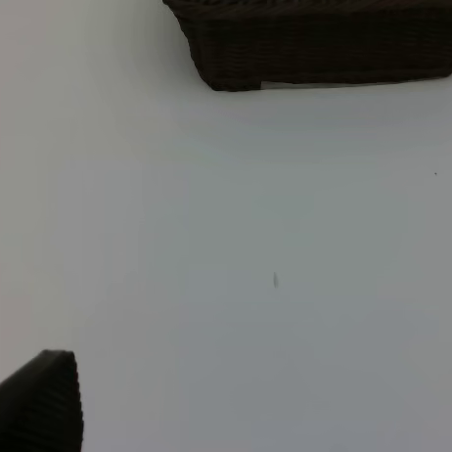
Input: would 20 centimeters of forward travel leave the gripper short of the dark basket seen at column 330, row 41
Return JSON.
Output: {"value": true}
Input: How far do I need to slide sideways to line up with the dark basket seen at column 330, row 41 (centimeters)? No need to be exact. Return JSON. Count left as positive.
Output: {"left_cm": -6}
